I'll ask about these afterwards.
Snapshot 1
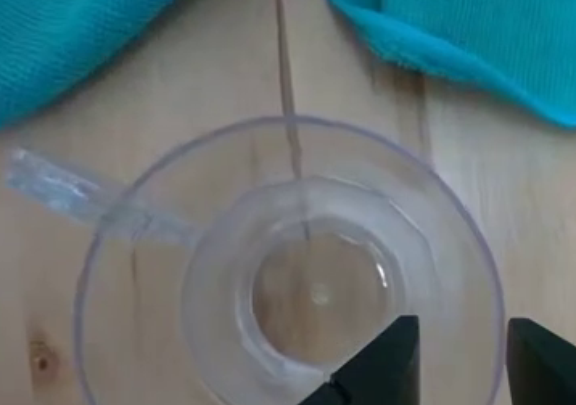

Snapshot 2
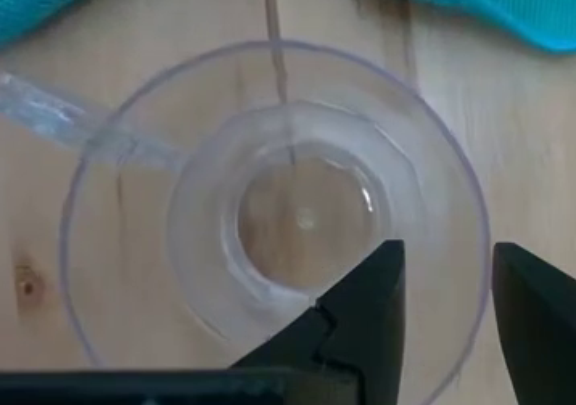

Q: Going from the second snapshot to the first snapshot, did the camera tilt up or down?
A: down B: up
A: B
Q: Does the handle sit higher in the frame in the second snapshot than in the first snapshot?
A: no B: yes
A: B
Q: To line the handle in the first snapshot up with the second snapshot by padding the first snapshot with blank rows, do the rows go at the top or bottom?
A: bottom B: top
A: A
